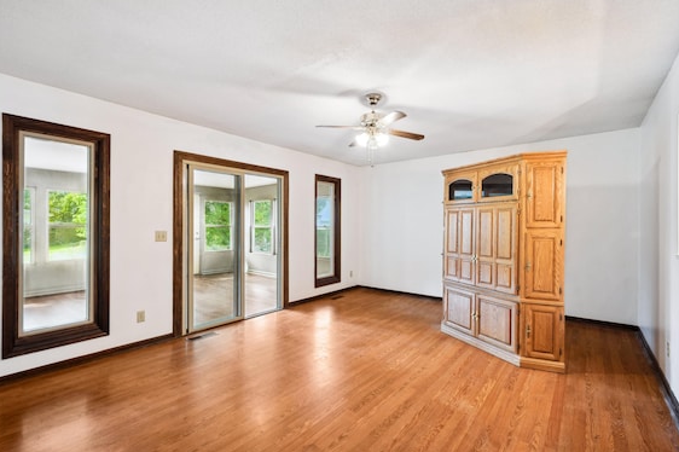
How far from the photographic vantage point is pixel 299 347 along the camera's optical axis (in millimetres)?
3702

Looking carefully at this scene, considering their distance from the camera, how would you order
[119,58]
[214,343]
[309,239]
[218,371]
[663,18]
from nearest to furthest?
[663,18] < [119,58] < [218,371] < [214,343] < [309,239]

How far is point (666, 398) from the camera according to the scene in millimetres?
2620

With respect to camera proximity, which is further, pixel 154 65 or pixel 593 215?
pixel 593 215

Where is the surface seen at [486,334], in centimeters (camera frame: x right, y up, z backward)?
(167, -123, -365)

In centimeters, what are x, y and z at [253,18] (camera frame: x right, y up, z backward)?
(-53, 128, -200)

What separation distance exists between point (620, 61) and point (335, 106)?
7.97 feet

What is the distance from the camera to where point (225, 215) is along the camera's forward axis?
4.89 m

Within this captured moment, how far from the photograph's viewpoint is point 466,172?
395 centimetres

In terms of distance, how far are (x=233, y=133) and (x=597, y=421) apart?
4866 mm

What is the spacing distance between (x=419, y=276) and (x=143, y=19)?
5.53 metres

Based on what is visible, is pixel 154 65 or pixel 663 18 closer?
pixel 663 18

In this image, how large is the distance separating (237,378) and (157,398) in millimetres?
635

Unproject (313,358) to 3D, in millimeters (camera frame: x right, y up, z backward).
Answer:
(-274, -1401, -3408)

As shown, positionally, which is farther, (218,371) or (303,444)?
(218,371)

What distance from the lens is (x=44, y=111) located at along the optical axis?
3.06 m

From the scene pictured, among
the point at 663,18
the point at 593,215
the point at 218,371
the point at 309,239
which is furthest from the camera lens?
the point at 309,239

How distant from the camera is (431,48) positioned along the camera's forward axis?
233 cm

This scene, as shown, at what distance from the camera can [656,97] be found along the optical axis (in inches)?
125

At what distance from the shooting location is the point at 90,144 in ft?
11.2

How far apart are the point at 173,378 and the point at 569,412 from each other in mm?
3317

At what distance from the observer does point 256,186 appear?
7.57 metres

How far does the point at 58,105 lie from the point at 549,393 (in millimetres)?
5200
